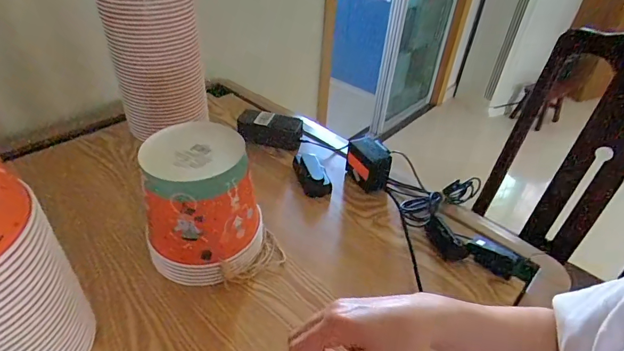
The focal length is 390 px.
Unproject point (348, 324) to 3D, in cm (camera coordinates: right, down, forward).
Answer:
(3.0, 12.2, 31.6)

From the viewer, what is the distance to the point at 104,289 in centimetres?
51.5

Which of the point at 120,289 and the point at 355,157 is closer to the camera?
the point at 120,289

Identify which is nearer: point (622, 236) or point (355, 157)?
point (355, 157)

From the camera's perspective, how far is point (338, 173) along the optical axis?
28.56 inches

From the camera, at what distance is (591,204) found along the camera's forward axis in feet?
3.240

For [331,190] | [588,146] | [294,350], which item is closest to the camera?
[294,350]

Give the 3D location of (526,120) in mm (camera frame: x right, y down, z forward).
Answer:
(617, -157, 1111)

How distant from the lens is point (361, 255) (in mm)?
595

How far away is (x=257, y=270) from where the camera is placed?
552 mm

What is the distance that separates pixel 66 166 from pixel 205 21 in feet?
1.825

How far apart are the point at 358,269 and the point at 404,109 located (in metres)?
1.900

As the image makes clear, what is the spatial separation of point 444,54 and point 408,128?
54.5cm

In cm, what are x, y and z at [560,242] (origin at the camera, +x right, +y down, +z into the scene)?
(67.1, 18.2, 104.4)

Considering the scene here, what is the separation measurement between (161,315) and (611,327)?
0.468 m

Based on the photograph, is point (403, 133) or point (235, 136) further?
point (403, 133)

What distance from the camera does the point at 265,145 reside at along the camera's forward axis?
771mm

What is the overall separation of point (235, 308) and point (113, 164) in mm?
399

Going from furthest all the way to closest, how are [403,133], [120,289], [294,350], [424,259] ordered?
[403,133]
[424,259]
[120,289]
[294,350]

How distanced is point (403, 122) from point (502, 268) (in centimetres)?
193.0

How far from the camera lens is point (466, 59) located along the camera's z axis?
7.502ft

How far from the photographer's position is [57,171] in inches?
27.70

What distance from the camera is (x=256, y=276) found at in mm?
545
